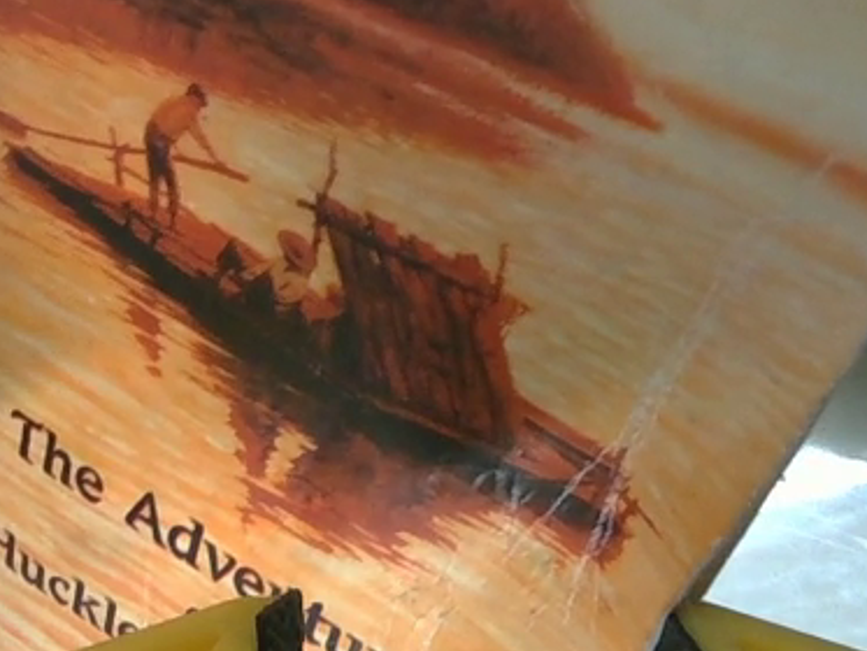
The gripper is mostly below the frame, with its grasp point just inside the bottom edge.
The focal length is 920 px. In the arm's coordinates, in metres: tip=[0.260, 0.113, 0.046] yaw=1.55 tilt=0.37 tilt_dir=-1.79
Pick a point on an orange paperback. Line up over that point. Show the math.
Orange paperback: pixel (466, 136)
Going straight down, the gripper lands at: (501, 598)
Gap right in the image ≈ -0.004 m
Gap up in the image ≈ 0.050 m
Image right, in the arm's axes = (cos(yaw), sin(yaw)) = (cos(1.55), sin(1.55)) = (0.021, 1.000)
Image up, in the arm's axes = (-sin(yaw), cos(yaw)) = (-1.000, 0.021)
Move = gap right × image right + gap up × image up = -0.004 × (0.021, 1.000) + 0.050 × (-1.000, 0.021) = (-0.050, -0.003) m
Goal = tip + move = (0.260, 0.113) + (-0.050, -0.003) = (0.210, 0.110) m
Distance to move = √((-0.050)² + (-0.003)²) = 0.050 m
Lined up before moving (within 0.02 m)? 0.050 ≥ 0.02, so no
